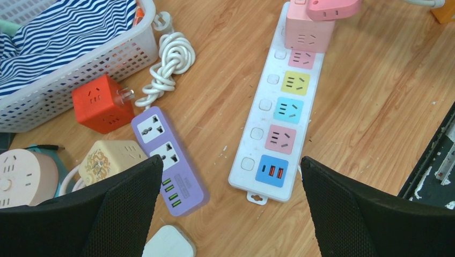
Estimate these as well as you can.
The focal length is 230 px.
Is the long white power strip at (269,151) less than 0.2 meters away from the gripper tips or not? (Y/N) Y
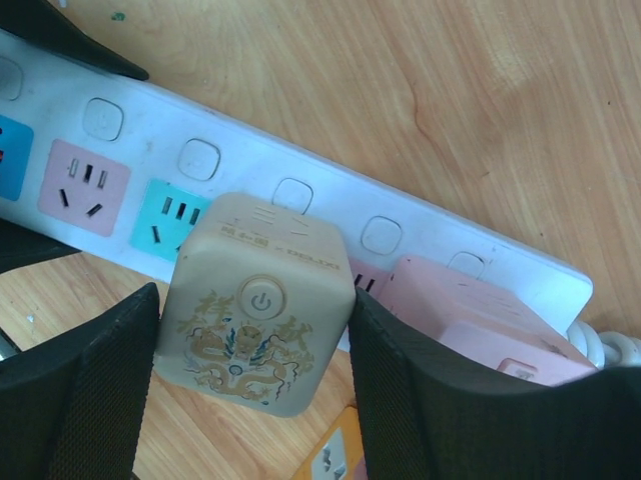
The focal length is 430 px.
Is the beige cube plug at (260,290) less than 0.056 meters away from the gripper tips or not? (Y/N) Y
